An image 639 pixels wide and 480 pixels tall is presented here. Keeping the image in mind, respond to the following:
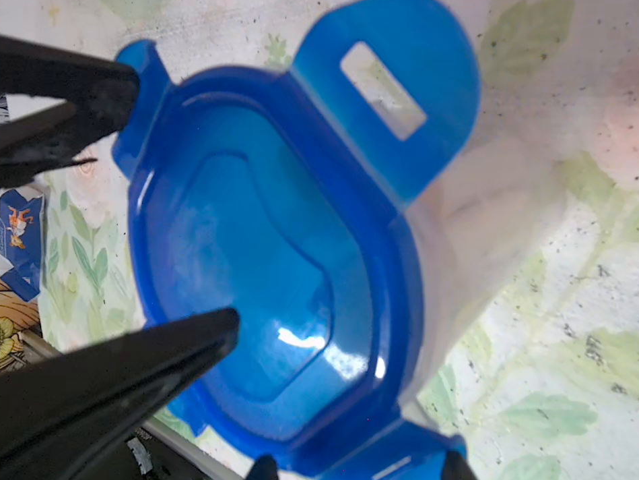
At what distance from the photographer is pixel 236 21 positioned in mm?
301

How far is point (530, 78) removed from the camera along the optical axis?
0.194 metres

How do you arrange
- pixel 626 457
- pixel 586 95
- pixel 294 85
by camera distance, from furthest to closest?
1. pixel 626 457
2. pixel 586 95
3. pixel 294 85

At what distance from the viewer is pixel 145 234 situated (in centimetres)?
13.4

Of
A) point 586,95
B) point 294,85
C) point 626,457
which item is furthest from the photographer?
point 626,457

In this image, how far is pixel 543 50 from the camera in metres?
0.188

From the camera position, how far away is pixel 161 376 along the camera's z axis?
91mm

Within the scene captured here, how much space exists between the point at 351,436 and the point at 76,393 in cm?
5.5

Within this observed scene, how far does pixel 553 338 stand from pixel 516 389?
35 mm

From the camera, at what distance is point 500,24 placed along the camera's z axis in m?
0.197

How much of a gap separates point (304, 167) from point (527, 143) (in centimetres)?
14.7

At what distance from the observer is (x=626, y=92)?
0.172m

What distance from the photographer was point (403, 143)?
0.286 ft

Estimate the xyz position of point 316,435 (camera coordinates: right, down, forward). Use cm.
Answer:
(0.0, 4.1, 10.7)

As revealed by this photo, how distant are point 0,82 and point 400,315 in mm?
101

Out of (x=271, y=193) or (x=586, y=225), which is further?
(x=586, y=225)

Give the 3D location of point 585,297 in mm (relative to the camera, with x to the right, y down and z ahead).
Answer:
(123, 24, 200)

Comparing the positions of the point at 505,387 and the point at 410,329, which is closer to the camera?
the point at 410,329

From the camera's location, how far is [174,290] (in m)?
0.133

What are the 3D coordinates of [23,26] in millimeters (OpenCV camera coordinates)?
(-314, -215, 501)

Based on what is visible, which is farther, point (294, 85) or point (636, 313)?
point (636, 313)

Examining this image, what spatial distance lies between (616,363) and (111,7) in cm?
43.4

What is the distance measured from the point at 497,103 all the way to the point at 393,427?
0.160 metres
